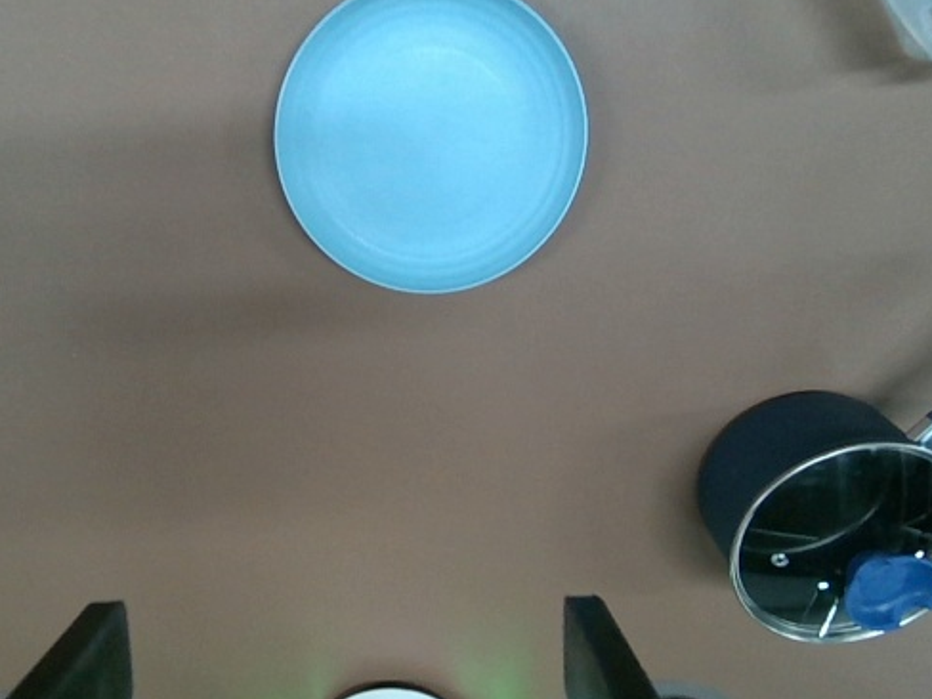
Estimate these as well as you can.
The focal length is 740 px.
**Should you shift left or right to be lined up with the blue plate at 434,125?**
right

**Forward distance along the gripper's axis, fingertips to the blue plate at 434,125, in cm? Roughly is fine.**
34 centimetres

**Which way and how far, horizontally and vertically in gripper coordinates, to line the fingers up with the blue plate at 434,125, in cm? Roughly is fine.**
right by 4 centimetres, up by 16 centimetres

